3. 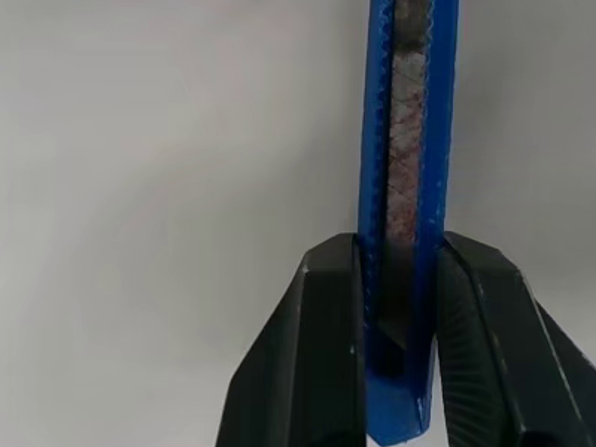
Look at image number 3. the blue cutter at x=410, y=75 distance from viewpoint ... 87 mm
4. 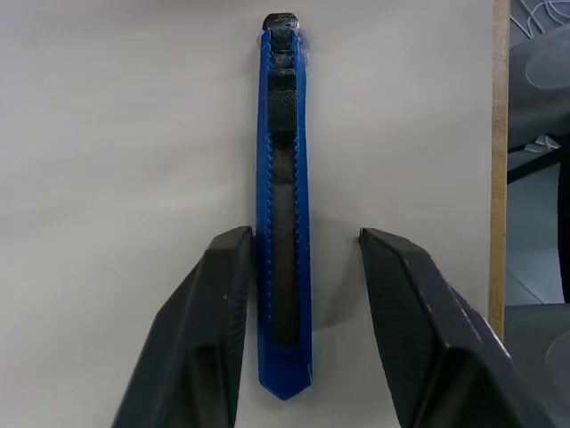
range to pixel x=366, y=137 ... 105 mm
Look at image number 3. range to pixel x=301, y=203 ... 105 mm
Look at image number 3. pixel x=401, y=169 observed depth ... 89 mm
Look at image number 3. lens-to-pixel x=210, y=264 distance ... 109 mm
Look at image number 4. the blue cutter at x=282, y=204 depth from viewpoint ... 102 mm
